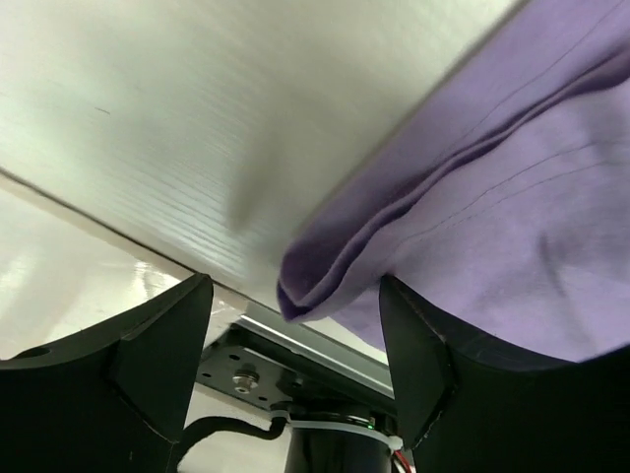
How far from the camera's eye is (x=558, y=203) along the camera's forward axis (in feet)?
0.356

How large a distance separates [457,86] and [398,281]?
0.220 ft

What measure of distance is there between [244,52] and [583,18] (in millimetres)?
72

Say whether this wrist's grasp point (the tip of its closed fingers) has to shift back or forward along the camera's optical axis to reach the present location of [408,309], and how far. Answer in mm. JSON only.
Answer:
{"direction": "back", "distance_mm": 43}

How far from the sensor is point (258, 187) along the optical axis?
0.125 metres

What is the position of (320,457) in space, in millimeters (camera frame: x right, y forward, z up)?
(7, 208, -118)

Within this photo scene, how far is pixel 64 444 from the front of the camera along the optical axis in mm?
65

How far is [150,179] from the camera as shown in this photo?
132 mm

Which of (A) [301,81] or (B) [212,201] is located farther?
(B) [212,201]

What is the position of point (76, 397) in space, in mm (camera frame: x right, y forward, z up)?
(-39, 65, -27)

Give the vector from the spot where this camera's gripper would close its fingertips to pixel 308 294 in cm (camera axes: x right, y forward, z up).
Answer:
(0.6, 0.1, -0.4)

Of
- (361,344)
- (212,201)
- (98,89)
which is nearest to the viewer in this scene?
(98,89)

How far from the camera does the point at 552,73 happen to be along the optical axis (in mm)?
83

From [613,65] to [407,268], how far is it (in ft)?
0.265

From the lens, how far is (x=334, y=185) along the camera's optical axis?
119 millimetres

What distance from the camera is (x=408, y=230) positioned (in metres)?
0.124

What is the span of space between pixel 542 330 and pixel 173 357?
0.453ft

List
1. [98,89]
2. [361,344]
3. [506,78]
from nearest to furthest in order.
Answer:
[506,78]
[98,89]
[361,344]

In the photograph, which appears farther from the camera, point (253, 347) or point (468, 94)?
point (253, 347)

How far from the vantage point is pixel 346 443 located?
0.211 m

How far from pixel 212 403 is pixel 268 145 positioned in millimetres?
231

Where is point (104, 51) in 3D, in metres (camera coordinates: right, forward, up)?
(-0.053, 0.100, 0.049)

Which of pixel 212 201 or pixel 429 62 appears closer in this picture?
pixel 429 62

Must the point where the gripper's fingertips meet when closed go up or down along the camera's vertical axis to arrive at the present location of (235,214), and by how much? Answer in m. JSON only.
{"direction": "up", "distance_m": 0.026}

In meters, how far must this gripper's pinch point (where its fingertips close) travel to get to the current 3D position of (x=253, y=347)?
0.070

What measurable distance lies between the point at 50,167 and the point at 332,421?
186mm

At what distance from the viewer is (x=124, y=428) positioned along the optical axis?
0.082 m
